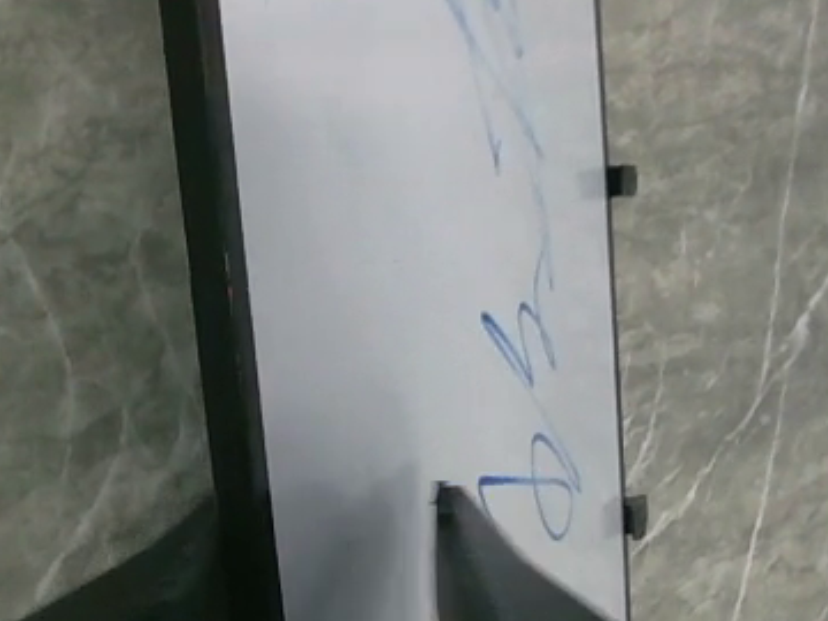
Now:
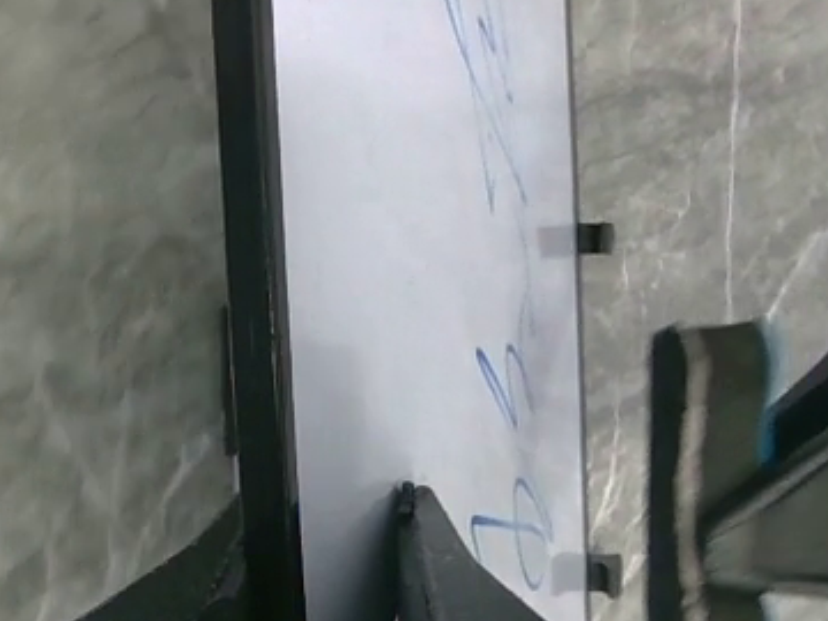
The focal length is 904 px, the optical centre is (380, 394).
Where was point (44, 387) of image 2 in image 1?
[139, 254]
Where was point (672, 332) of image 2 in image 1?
moved
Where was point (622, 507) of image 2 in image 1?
[656, 464]
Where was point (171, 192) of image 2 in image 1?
hidden
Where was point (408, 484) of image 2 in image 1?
moved
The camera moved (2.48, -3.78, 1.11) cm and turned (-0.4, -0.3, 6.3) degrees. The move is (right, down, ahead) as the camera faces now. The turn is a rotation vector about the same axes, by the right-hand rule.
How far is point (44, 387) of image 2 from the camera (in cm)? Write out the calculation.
Match in image 1: (139, 254)
Lens distortion: small
Without the rotation = (139, 254) rotated by (0.4, 0.3, -6.3) degrees = (130, 275)
Shift in y = 275 − 387 = -112 px
Pixels from centre = 275 − 394 = -119 px
Depth = (focal length × move down − pixels from centre × move ahead) / shift = (904 × (-3.78) − (-119) × 1.11) / (-112) = (-3417.12 − (-132.09)) / (-112) = -3285.03 / (-112) = 29.3 cm
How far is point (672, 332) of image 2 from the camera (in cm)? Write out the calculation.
Match in image 1: it moved, so can't triangulate
Depth by eye ≈ 19.1 cm
